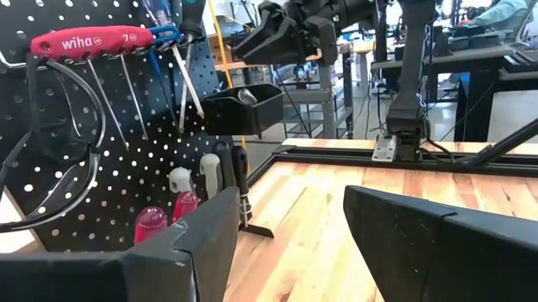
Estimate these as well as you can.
Q1. Quick one: gripper-relative move to the red screwdriver handle near 73,42, all three components?
[a] 19.0 cm to the left, 6.7 cm up, 16.7 cm forward [b] 19.0 cm to the left, 6.7 cm down, 16.7 cm forward [c] 19.0 cm to the right, 6.7 cm down, 16.7 cm forward [d] 19.0 cm to the right, 6.7 cm up, 16.7 cm forward
A1. a

